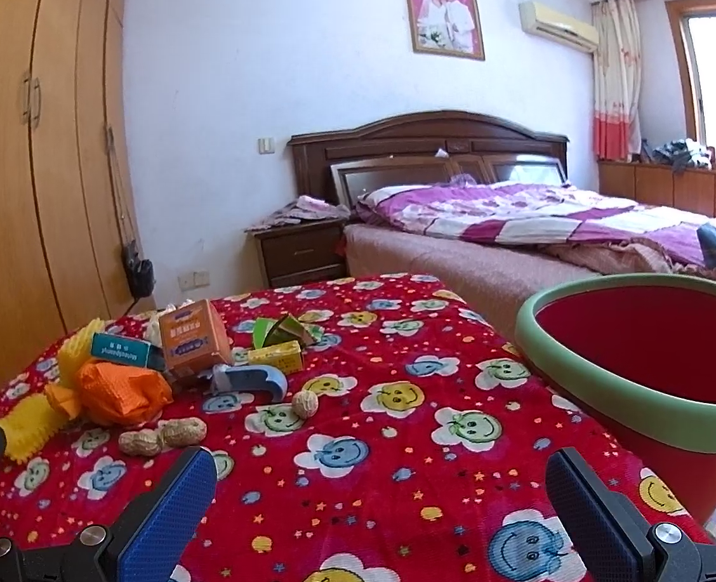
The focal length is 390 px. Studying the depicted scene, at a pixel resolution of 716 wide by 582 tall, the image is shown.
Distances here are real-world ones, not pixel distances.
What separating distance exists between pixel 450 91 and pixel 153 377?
2.574 m

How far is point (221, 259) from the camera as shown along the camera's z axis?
2061mm

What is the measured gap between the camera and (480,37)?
7.410 ft

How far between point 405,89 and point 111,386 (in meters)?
2.420

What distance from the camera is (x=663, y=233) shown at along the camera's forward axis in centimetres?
98.7

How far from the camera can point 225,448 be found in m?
0.203

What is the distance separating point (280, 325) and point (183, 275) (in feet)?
6.317

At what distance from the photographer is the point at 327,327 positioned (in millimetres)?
372

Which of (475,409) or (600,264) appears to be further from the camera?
(600,264)

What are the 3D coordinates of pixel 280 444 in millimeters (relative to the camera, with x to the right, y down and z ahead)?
(-44, 84, 203)

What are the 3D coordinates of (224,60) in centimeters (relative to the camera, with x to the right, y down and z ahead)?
(-75.3, -129.9, 182.8)

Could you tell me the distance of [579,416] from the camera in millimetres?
177

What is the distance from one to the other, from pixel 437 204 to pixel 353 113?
83.2 cm

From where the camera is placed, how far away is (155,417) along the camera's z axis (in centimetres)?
24.4

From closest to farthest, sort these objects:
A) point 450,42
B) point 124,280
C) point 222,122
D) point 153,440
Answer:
1. point 153,440
2. point 124,280
3. point 222,122
4. point 450,42

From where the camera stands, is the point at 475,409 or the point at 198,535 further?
the point at 475,409

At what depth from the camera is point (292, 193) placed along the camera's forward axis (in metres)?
2.119

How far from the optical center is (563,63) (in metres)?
2.521

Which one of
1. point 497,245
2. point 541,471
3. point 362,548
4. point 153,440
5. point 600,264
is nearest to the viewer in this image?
point 362,548

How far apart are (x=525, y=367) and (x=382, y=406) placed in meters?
0.097

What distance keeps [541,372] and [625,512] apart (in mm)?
171

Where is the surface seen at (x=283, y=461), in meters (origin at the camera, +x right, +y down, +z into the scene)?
(-0.040, 0.087, 0.188)
